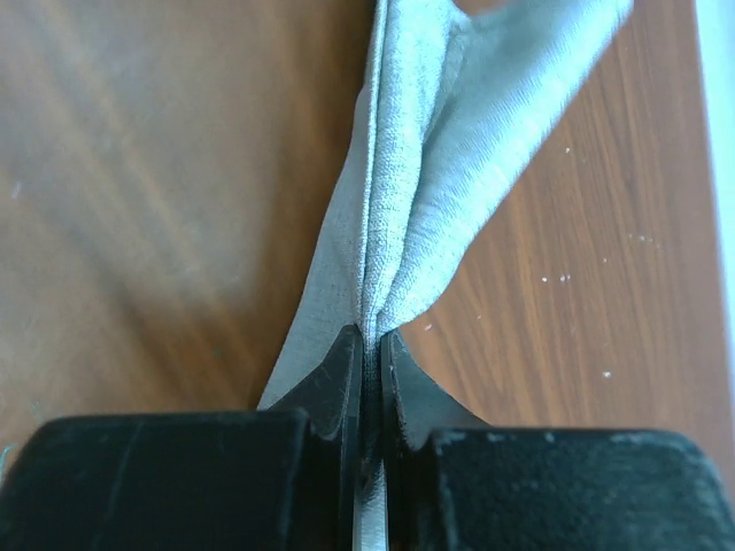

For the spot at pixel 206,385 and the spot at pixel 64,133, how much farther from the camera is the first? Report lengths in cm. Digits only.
2.9
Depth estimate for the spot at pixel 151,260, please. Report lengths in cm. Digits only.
16.3
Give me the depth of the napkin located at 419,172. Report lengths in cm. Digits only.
15.9
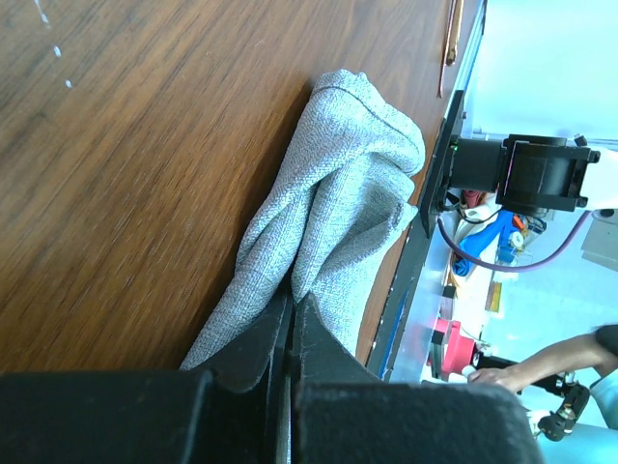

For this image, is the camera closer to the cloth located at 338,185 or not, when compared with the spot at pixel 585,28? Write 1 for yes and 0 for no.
1
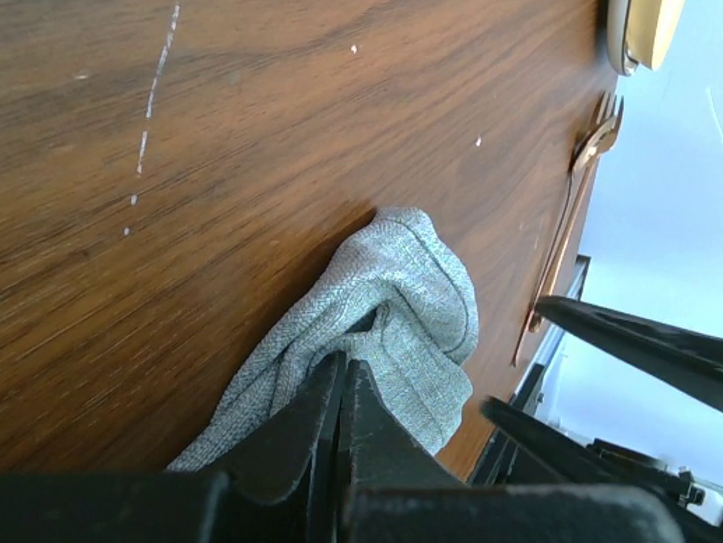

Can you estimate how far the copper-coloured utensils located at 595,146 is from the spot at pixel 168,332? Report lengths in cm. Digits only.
40.9
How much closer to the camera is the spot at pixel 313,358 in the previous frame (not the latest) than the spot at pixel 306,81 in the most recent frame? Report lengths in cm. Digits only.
3.8
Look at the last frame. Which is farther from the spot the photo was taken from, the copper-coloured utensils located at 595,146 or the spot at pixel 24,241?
copper-coloured utensils located at 595,146
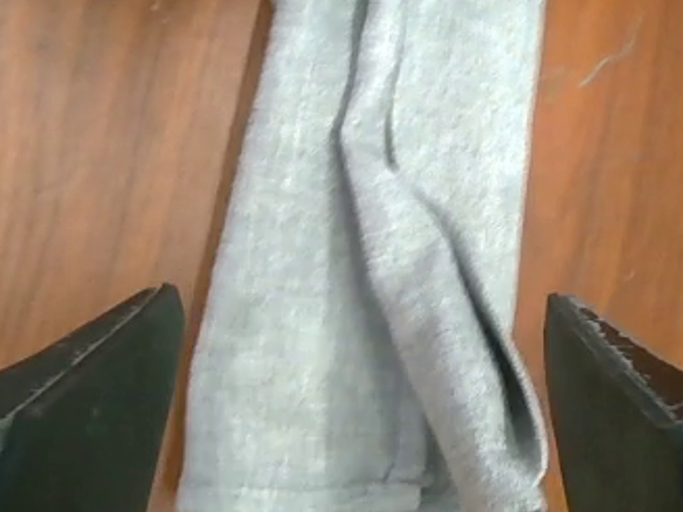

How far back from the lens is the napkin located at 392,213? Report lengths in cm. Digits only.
24.6
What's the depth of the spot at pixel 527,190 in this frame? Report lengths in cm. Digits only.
29.2
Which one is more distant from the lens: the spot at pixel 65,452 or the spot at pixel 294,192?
spot at pixel 294,192
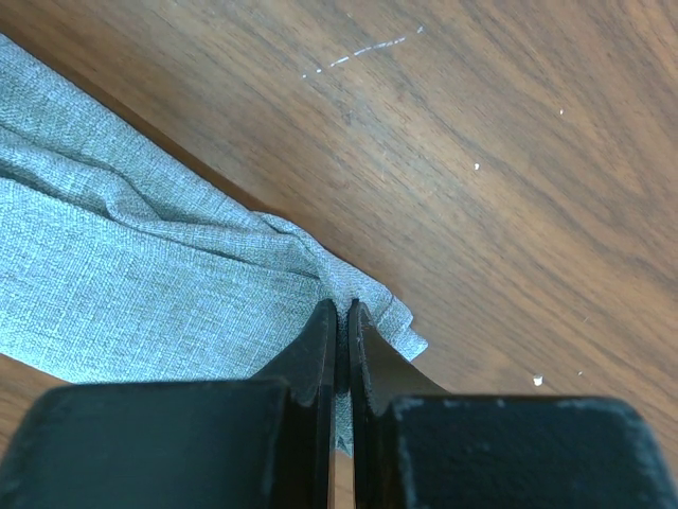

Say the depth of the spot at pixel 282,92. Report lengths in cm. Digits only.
14.3
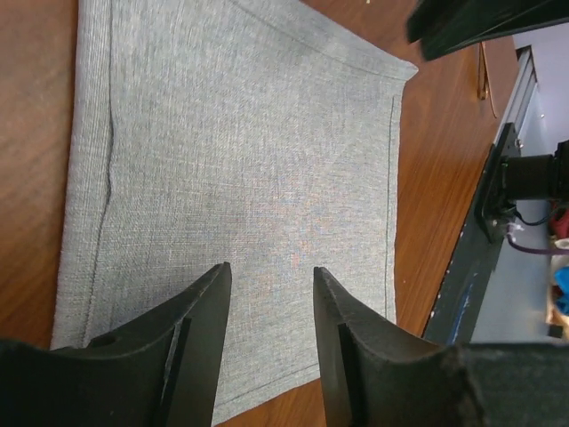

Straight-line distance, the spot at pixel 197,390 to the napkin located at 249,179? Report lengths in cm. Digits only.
13.0
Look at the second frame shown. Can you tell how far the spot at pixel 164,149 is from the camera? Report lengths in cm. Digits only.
9.1
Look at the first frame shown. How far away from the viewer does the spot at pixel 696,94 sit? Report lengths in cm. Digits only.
39.1
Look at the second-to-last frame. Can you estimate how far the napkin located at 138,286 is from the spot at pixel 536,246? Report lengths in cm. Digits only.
15.2
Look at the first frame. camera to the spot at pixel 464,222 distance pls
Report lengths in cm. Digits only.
15.2
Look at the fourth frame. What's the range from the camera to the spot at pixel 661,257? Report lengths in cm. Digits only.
31.0
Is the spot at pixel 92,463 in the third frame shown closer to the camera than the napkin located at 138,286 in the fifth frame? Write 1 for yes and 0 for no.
1
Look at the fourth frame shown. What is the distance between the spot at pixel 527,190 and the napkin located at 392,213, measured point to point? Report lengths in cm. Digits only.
7.1
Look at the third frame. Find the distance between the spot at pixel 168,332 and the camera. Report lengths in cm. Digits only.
10.4
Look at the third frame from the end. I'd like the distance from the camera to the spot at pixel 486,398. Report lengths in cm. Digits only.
22.9
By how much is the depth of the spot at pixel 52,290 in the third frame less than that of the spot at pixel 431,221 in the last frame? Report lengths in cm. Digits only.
29.3
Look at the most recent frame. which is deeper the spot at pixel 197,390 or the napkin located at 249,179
napkin located at 249,179
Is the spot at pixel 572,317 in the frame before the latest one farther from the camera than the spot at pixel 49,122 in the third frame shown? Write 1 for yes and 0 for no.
1
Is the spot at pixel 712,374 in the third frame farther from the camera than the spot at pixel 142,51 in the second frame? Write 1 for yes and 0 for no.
1
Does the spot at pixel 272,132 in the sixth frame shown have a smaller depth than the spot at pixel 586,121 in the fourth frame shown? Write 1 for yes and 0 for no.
1
